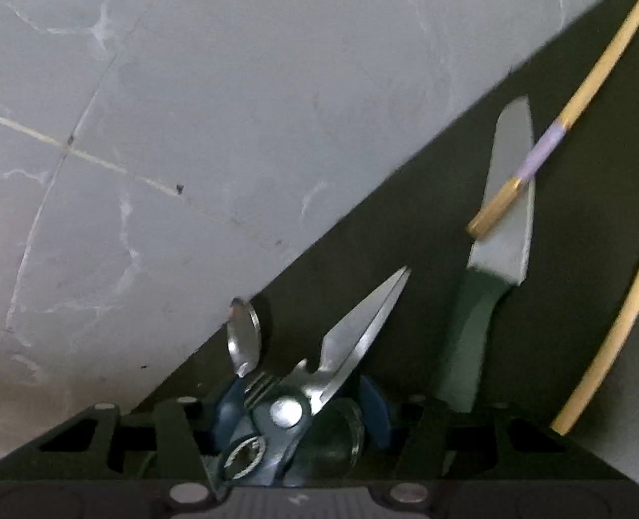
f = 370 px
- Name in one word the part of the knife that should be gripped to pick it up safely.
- Handle
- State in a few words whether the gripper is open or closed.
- It is open
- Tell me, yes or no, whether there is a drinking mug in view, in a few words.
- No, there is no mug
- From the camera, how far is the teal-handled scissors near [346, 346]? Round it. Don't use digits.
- six inches
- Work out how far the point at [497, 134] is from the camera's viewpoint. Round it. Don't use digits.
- six inches
